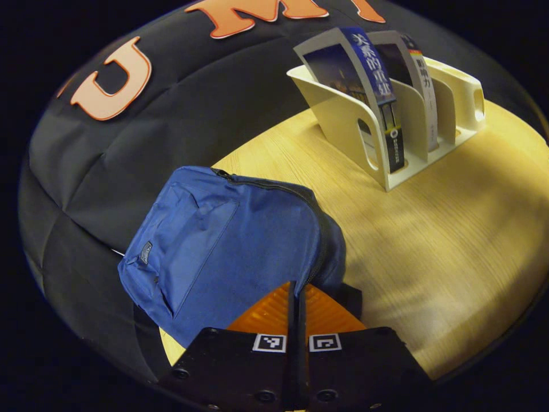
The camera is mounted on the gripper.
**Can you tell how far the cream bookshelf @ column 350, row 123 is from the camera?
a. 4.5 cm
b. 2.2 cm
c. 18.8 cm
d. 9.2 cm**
c

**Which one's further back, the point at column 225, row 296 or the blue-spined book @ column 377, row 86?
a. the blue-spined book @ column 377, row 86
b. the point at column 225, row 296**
b

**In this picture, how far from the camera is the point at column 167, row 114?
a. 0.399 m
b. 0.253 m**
a

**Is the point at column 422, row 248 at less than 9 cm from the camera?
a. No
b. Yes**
a

